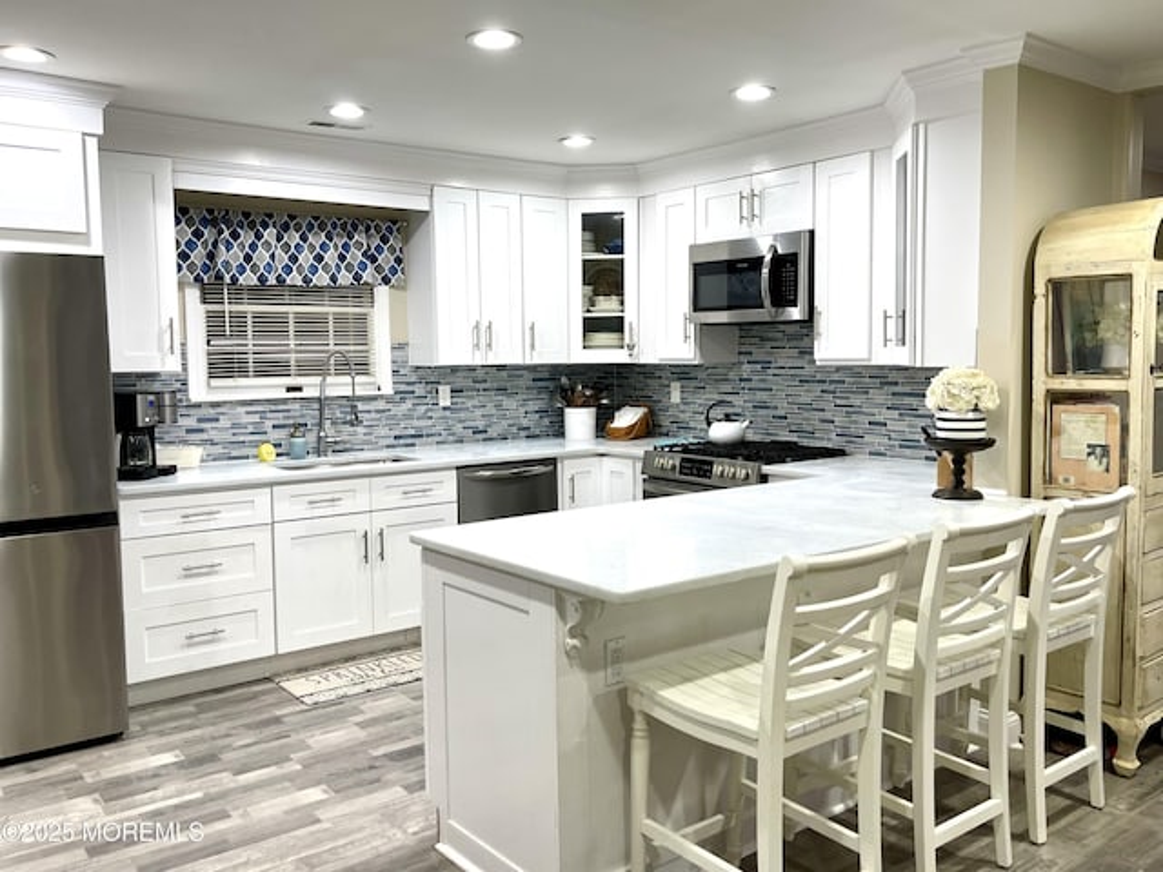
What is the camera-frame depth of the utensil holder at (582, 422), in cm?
568.8
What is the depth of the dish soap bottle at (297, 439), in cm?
484.4
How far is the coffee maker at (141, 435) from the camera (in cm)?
412.9
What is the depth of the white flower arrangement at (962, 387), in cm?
334.2
